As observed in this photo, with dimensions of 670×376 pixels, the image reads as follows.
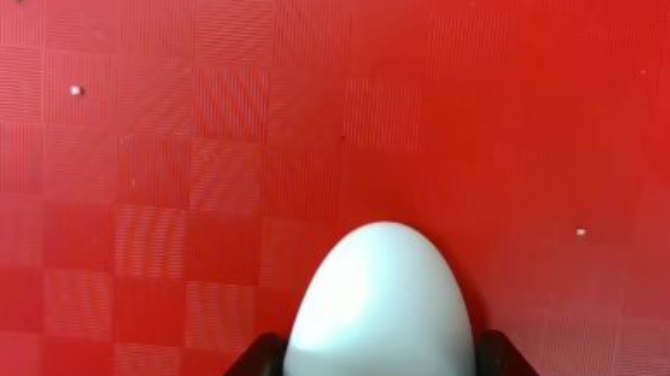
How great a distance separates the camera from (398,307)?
0.085 metres

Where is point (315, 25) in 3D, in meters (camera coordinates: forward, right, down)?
(0.088, -0.003, -0.026)

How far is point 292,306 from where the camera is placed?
0.322ft

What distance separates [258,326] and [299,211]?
0.022 m

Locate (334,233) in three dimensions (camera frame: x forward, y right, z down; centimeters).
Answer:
(9.5, 0.0, 0.8)

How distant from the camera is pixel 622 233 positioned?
90 mm

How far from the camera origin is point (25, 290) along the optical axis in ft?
0.333

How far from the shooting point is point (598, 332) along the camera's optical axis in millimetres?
94

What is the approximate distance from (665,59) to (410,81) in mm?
41

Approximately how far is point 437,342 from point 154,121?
0.057 metres

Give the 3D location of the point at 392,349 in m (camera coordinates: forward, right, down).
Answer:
(0.083, 0.009, 0.023)

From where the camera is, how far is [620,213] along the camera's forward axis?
90 mm

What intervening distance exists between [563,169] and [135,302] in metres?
0.076

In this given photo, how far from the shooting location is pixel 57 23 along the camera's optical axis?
0.300 ft

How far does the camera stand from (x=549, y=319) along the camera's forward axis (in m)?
0.094

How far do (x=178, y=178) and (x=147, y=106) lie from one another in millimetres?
13

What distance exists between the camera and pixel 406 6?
86mm
